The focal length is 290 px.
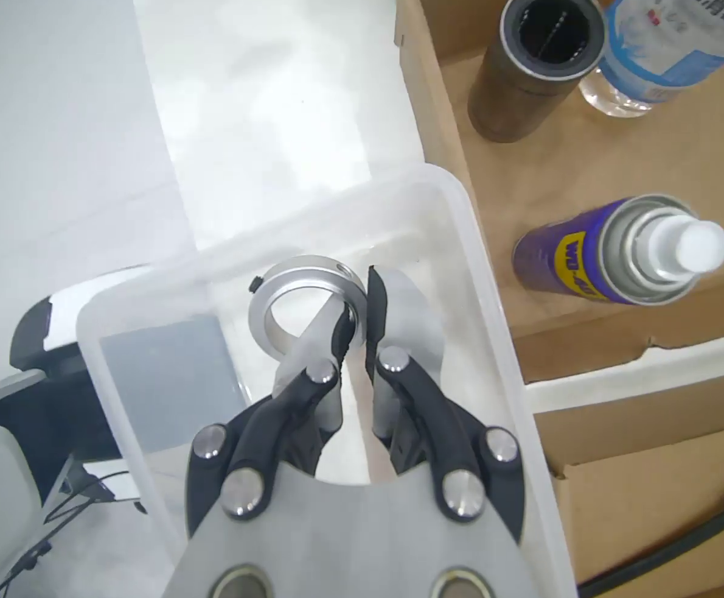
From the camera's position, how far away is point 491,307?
117 millimetres

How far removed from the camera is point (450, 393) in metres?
0.210

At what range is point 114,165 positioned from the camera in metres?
1.004

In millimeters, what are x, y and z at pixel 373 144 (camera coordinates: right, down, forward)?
(8, -110, 205)

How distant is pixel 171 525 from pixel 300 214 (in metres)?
0.176

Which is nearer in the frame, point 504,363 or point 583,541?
point 504,363

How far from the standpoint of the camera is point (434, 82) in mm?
133

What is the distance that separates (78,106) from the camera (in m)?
1.028

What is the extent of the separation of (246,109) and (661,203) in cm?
25.3

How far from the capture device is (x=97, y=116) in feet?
3.325

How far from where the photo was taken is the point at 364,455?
0.228m

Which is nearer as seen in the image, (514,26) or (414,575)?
(414,575)

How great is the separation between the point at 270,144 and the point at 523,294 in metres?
0.214

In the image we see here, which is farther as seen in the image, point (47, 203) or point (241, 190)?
point (47, 203)

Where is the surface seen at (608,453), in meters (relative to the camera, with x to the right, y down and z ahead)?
(0.127, 0.080, 0.144)

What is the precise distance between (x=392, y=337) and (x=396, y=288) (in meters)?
0.021

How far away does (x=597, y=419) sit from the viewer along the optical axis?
181mm
